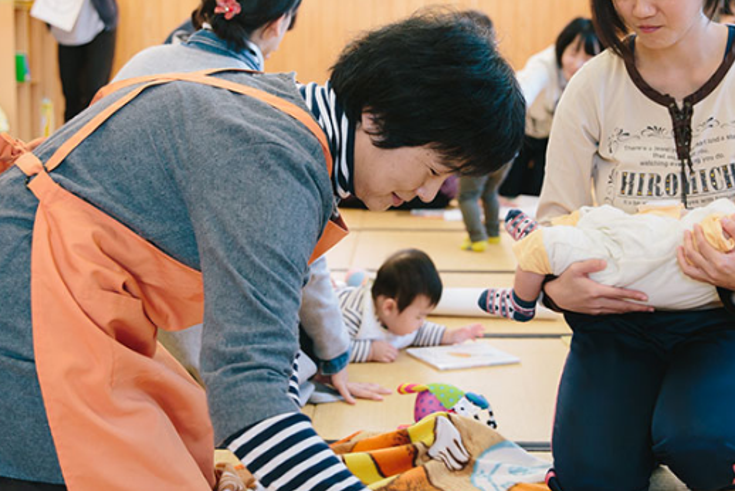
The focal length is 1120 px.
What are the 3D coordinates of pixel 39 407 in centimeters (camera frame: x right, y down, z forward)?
(-41, 21, 145)

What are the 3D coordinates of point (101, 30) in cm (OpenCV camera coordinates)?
(-143, -116, 613)

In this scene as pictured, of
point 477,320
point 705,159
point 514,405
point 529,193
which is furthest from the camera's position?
point 529,193

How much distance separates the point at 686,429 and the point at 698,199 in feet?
1.37

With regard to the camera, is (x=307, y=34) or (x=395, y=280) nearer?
(x=395, y=280)

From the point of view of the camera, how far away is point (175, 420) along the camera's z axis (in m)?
1.62

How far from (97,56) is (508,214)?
4.71 metres

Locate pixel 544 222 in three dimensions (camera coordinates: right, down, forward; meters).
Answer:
(0.32, -0.04, 2.04)

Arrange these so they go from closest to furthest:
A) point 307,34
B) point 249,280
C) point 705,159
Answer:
point 249,280
point 705,159
point 307,34

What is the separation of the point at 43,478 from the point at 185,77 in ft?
1.84

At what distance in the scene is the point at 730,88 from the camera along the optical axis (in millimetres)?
1912

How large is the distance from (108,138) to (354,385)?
1.22m

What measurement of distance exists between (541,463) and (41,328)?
3.19ft

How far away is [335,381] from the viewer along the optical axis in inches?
96.1

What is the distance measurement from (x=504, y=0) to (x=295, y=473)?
20.9 feet

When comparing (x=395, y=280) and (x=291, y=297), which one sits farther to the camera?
(x=395, y=280)

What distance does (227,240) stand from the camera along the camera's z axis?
1.15 meters

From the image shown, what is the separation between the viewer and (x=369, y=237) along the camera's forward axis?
180 inches

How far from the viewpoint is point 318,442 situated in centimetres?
109

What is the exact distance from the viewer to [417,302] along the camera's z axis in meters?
2.78

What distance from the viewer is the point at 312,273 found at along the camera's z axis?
87.3 inches

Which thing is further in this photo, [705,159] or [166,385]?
[705,159]

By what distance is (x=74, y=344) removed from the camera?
55.9 inches
